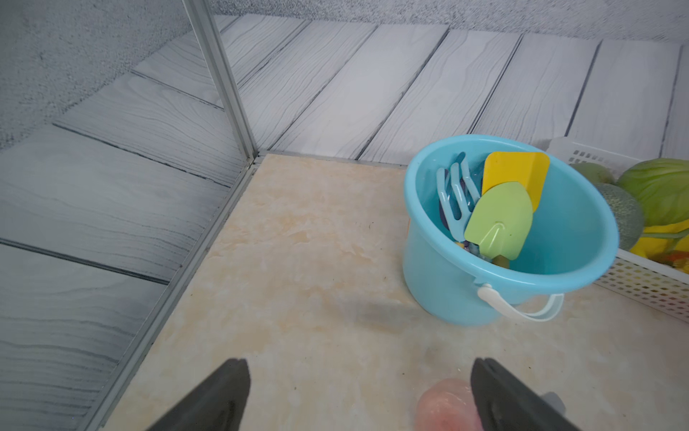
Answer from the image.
**Question:** How far is the green trowel at pixel (498, 226) from my fingertips? Use a full sentence.
**Answer:** Measured from the fingertips, the green trowel at pixel (498, 226) is 0.279 m away.

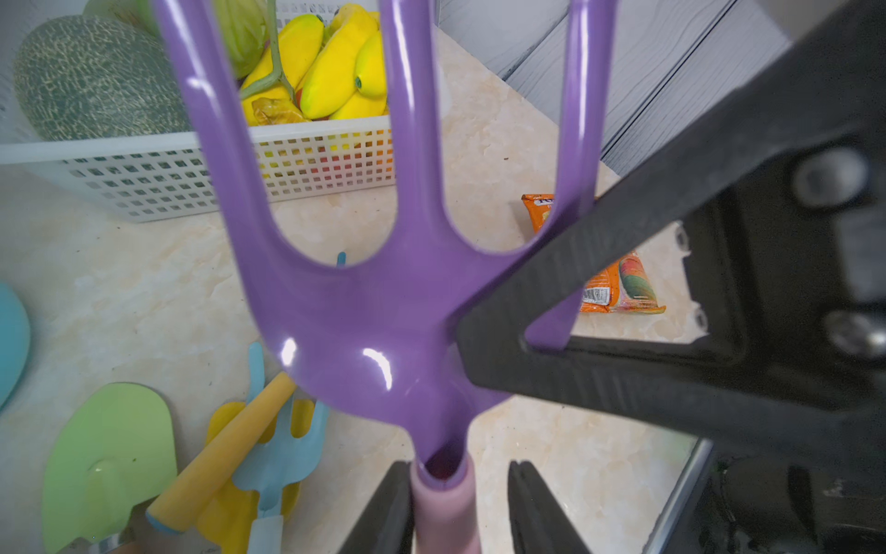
**Question:** How far is the white basket at pixel (143, 176) from my fingertips? Use a full sentence.
**Answer:** Measured from the fingertips, the white basket at pixel (143, 176) is 0.308 m away.

